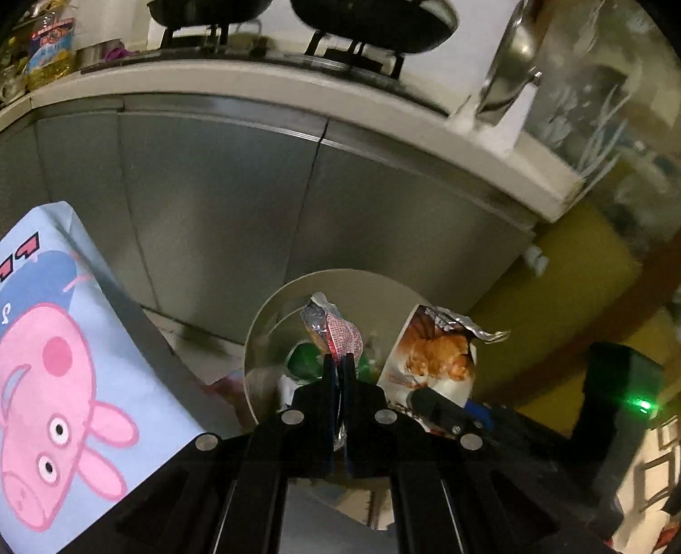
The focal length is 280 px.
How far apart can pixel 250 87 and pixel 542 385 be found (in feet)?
1.884

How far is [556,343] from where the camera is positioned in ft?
0.971

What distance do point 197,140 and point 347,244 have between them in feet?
0.977

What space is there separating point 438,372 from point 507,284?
1.232 ft

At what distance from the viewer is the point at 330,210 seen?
1.345 ft

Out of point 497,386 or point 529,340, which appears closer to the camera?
point 529,340

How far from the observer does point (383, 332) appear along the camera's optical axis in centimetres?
31.7

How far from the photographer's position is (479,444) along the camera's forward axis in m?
0.058

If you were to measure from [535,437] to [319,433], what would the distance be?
165 mm

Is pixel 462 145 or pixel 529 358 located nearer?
pixel 462 145

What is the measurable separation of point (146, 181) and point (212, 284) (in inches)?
10.90

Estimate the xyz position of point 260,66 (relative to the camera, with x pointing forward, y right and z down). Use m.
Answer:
(0.282, -0.106, -0.286)

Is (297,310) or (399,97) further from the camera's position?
(399,97)

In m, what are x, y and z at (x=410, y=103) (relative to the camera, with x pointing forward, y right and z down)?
(0.321, 0.098, -0.242)

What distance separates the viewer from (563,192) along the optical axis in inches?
11.93

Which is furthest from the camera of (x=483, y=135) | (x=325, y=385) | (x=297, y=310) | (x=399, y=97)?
(x=483, y=135)

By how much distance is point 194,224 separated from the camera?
0.460 m

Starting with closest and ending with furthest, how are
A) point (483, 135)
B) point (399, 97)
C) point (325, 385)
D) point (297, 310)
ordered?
point (325, 385) → point (297, 310) → point (399, 97) → point (483, 135)

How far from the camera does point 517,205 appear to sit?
348mm

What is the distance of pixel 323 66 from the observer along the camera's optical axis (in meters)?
0.354

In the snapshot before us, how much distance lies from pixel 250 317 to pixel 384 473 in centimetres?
63.7

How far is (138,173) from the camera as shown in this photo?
386 mm

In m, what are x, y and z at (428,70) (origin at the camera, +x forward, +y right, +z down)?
(0.581, 0.246, -0.578)
